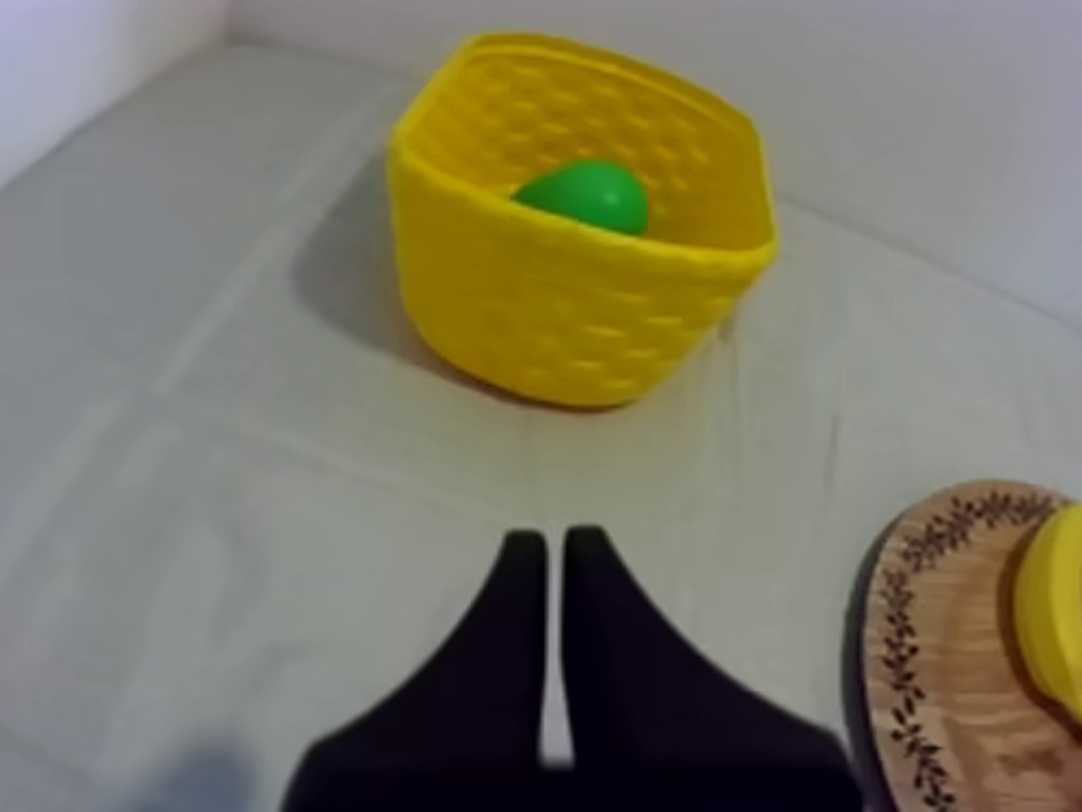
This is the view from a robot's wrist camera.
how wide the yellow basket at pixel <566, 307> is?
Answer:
~17.5 cm
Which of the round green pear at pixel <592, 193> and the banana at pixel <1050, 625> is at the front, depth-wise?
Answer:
the banana
